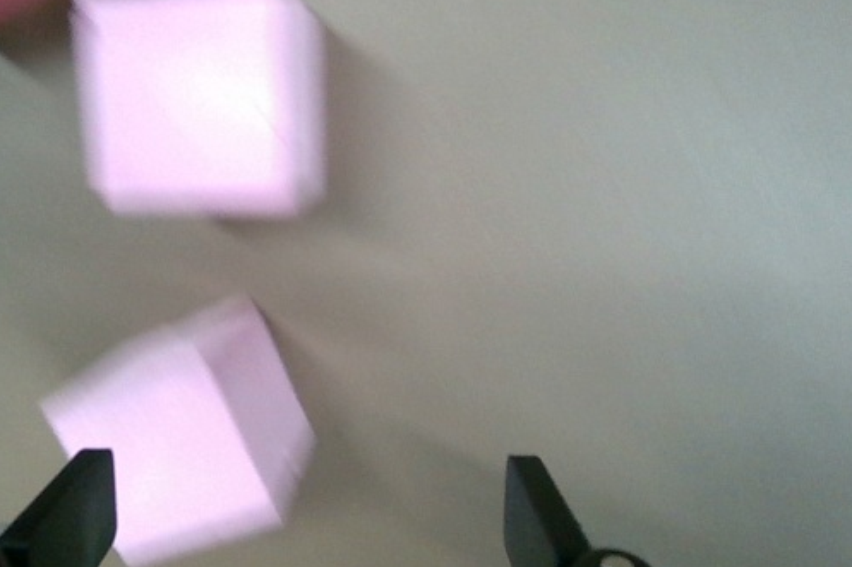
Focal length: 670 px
Query: What's the along-axis gap between the gripper tips and the pink foam cube at (x=180, y=432)? Round it. Say it as you would aloud.
Result: five centimetres
Query: For alignment with the pink foam cube at (x=180, y=432), would you move the gripper left or right?
Result: left
